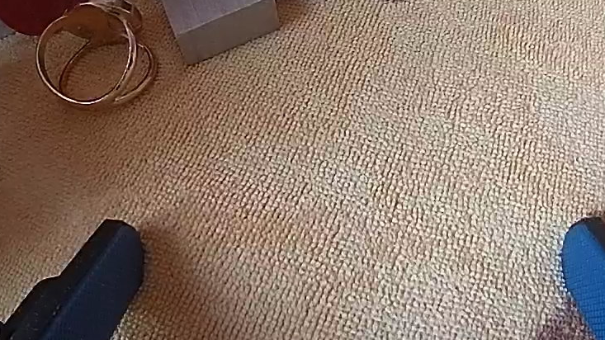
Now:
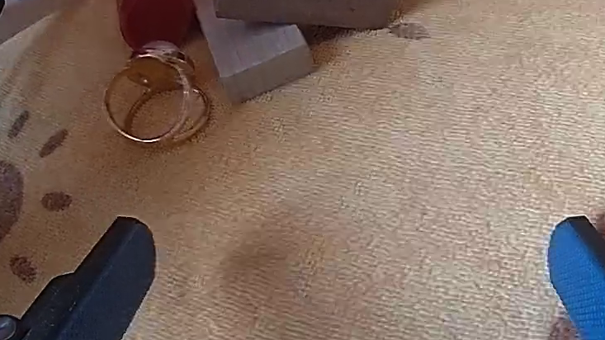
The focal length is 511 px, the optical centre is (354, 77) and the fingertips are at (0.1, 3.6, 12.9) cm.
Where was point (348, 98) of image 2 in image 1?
[315, 64]
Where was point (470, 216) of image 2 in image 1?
[449, 208]
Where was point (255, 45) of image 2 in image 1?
out of view
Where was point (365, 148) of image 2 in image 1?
[332, 122]
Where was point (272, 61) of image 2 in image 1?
[233, 16]
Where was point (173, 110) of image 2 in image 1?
[115, 68]
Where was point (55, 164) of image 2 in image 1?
out of view
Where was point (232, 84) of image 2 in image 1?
[187, 41]
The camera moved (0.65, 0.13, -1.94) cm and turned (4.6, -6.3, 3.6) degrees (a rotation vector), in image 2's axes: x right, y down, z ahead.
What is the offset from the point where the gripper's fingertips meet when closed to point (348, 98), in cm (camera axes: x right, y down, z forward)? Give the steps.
Match in image 1: (315, 64)
Lens distortion: small
Corrected for the turn = (315, 64) rotated by (-4.6, 6.3, -3.6) degrees = (372, 106)
Parallax in x = 372 − 348 = 24 px
Pixels from centre = 372 − 354 = 18 px
Depth = (focal length × move right − pixels from centre × move ahead) / parallax = (511 × 0.65 − 18 × (-1.94)) / 24 = (332.15 − (-34.92)) / 24 = 367.07 / 24 = 15.3 cm
Right of the camera = (x − centre x) × depth / focal length = (348 − 354) × 15.3 / 511 = -0.2 cm
Down from the camera = (y − centre y) × depth / focal length = (98 − 77) × 15.3 / 511 = 0.6 cm
From the fingertips = (right, down, depth) − fingertips = (-0.2, 0.6, 15.3) − (0.1, 3.6, 12.9) = (-0.3, -3.0, 2.4) cm
Would the fingertips close on that exact spot? no
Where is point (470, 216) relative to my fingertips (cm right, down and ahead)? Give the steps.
Match in image 1: (449, 208)
Lens distortion: small
Corrected for the turn = (449, 208) rotated by (-4.6, 6.3, -3.6) degrees = (522, 249)
Parallax in x = 522 − 470 = 52 px
Pixels from centre = 522 − 354 = 168 px
Depth = (focal length × move right − pixels from centre × move ahead) / parallax = (511 × 0.65 − 168 × (-1.94)) / 52 = (332.15 − (-325.92)) / 52 = 658.07 / 52 = 12.7 cm
Right of the camera ≈ 3.0 cm
Down from the camera ≈ 3.6 cm
From the fingertips = (right, down, depth) − fingertips = (3.0, 3.6, 12.7) − (0.1, 3.6, 12.9) = (2.9, 0.0, -0.2) cm
Would the fingertips close on that exact spot? maybe
